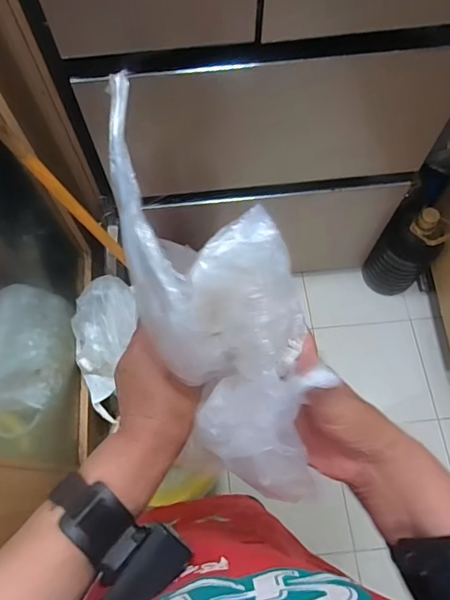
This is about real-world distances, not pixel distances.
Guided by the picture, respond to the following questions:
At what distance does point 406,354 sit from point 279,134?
731 millimetres

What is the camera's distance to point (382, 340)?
1349mm

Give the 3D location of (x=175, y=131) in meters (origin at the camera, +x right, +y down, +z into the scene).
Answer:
(-0.131, -0.448, 1.178)

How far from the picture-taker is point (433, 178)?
119.6 centimetres

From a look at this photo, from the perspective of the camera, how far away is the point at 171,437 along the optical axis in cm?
32.2

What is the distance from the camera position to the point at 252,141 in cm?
114.2

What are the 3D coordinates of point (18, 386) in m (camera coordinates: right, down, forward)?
(-0.479, 0.200, 1.016)

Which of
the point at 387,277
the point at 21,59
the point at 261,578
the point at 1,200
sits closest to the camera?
the point at 261,578

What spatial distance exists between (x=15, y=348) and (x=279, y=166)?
767 millimetres

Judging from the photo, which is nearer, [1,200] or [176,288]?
[176,288]

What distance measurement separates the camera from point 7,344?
0.945 meters

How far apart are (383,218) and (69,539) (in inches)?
42.29

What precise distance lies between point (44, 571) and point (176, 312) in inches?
6.93

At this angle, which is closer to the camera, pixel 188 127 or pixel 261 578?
pixel 261 578

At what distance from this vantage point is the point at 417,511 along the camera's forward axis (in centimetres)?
30.2

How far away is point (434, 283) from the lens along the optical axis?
4.238ft

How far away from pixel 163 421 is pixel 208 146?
3.269 ft

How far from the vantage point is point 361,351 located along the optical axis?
1365 millimetres

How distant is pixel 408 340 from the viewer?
132.3 cm

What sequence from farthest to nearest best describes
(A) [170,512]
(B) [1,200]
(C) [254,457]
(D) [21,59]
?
(B) [1,200] > (D) [21,59] > (A) [170,512] > (C) [254,457]

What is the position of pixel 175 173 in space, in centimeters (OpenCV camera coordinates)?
(-13.7, -35.2, 122.8)

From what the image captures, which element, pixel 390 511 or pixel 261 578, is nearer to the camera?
pixel 261 578

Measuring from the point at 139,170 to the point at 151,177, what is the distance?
0.125 feet
